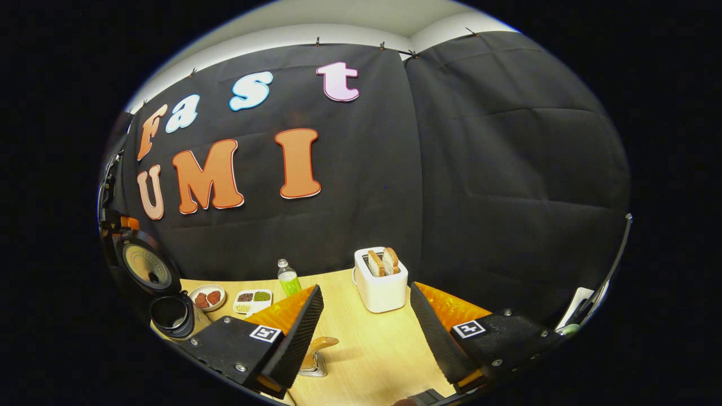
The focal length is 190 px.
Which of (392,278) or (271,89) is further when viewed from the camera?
(271,89)

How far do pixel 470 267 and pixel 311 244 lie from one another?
68.5 centimetres

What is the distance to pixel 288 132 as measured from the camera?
60.4cm

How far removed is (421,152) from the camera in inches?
31.23

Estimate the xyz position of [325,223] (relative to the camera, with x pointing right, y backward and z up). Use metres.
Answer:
(-0.150, -0.737, -0.075)

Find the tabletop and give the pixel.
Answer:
(373, 349)

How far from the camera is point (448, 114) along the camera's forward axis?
0.616 meters

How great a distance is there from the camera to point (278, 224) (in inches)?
26.64

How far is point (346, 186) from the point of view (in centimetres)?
73.1

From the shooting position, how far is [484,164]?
20.95 inches

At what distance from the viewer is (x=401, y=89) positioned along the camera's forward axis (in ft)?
2.347

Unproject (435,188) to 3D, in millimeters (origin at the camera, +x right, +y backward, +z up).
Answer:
(330, -756, 97)

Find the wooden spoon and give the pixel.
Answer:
[318,344]

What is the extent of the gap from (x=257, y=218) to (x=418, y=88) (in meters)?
1.037

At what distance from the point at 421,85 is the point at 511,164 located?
0.630 meters

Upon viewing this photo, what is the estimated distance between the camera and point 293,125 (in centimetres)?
60.7

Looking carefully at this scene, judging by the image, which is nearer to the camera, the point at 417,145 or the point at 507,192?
the point at 507,192

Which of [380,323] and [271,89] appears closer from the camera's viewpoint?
[380,323]

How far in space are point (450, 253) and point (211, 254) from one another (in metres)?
1.086
